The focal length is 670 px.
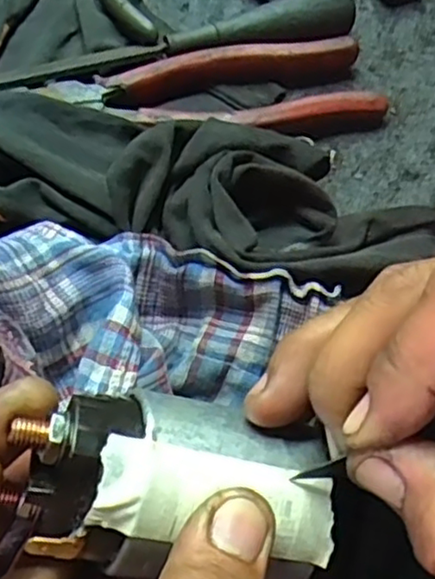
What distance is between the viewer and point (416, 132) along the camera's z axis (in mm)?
325

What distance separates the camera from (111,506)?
0.163 m

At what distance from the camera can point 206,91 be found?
0.326 meters

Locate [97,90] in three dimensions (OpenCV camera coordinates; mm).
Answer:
(-54, -90, 305)

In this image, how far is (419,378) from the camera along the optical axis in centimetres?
15.0

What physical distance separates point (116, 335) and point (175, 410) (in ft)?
0.158

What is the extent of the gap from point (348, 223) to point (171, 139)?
3.25 inches

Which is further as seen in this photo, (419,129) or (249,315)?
(419,129)

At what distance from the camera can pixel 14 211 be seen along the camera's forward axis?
0.866ft

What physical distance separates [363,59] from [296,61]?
1.67 inches

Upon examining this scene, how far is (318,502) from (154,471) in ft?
0.156

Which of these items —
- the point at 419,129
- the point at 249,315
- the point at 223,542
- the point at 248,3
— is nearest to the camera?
the point at 223,542

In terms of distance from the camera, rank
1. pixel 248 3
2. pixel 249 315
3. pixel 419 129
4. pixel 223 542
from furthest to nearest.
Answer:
1. pixel 248 3
2. pixel 419 129
3. pixel 249 315
4. pixel 223 542

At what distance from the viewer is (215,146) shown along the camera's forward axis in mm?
272

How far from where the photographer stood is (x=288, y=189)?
0.271 metres

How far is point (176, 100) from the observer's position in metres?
0.321

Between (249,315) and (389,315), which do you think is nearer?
(389,315)

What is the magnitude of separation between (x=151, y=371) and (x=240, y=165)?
9.3 cm

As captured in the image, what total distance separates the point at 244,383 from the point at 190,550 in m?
0.093

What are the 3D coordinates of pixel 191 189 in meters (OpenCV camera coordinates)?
(-0.010, -0.039, 0.265)

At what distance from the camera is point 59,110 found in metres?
0.289

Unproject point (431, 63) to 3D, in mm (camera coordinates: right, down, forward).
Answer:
(111, -117, 352)
